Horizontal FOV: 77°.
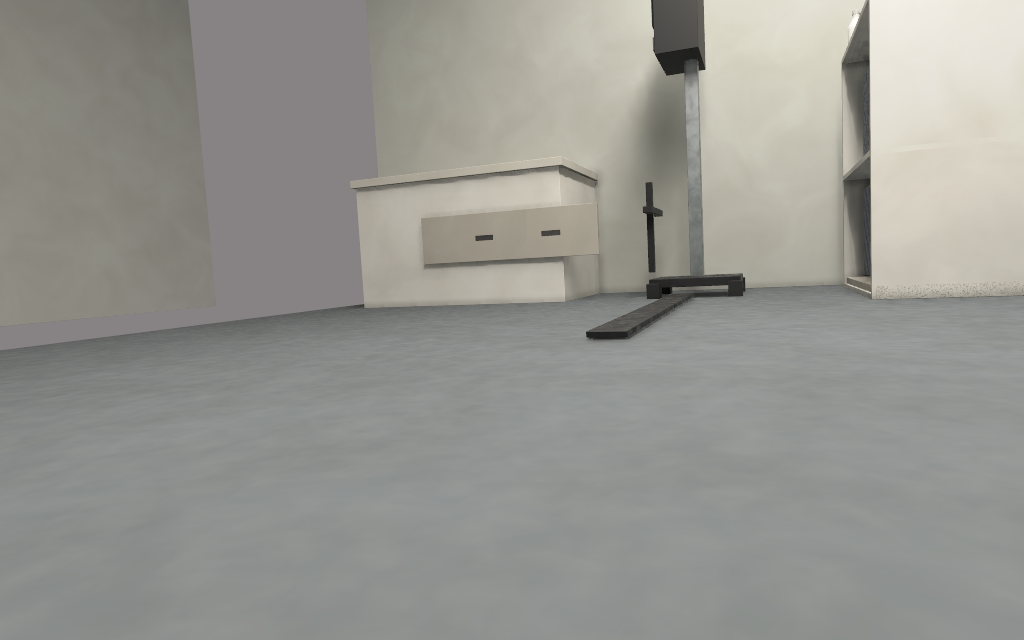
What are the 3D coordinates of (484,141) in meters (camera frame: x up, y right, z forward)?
(1.091, -0.168, 3.939)

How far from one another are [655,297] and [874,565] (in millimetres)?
2648

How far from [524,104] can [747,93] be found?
4.090 ft

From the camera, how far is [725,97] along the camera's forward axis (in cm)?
342.0

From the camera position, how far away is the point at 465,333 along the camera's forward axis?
1.854 metres

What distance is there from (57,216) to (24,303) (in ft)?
1.890

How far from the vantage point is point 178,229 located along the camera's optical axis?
15.730ft

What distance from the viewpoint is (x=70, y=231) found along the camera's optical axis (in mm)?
4048

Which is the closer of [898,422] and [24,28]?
[898,422]

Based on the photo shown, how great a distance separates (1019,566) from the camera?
365mm

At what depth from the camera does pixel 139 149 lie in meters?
4.507

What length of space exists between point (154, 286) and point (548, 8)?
10.793ft

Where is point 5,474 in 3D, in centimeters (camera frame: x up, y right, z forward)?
(-15.8, -51.9, 66.1)

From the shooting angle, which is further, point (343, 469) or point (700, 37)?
point (700, 37)

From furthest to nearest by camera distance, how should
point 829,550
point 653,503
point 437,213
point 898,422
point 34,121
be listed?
1. point 34,121
2. point 437,213
3. point 898,422
4. point 653,503
5. point 829,550

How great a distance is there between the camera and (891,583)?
0.354 meters

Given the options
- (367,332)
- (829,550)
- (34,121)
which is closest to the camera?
(829,550)

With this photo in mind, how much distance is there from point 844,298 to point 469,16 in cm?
275.0

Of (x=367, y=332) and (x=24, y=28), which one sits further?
(x=24, y=28)

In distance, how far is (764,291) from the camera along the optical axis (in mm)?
3104

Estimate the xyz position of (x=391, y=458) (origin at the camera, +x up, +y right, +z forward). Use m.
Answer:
(-0.138, -0.120, 0.644)

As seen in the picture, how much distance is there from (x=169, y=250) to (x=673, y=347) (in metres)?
4.457

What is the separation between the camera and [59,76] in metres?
4.003
